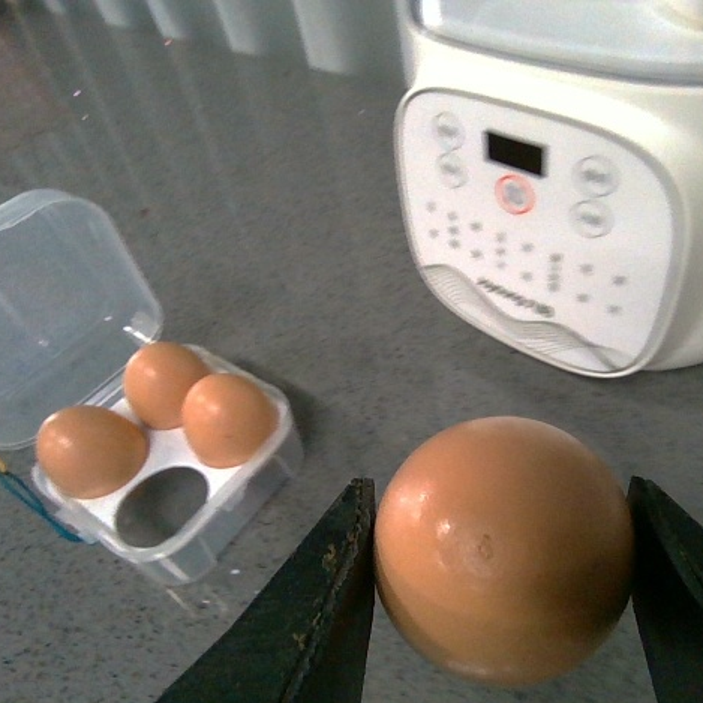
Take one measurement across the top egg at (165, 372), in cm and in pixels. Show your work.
True size ≈ 4.1 cm
Edge pixels: (141, 418), (181, 344)
Apparent size = √((181 - 141)² + (418 - 344)²) = 84 px
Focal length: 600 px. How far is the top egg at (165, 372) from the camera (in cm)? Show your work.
Depth = focal length · true size / apparent size = 600 · 4.1 / 84 = 29.3 cm
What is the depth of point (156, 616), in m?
0.264
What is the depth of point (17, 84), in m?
0.773
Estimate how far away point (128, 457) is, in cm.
27.9
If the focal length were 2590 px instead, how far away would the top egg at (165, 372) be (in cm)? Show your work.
Depth = focal length · true size / apparent size = 2590 · 4.1 / 84 = 126.4 cm
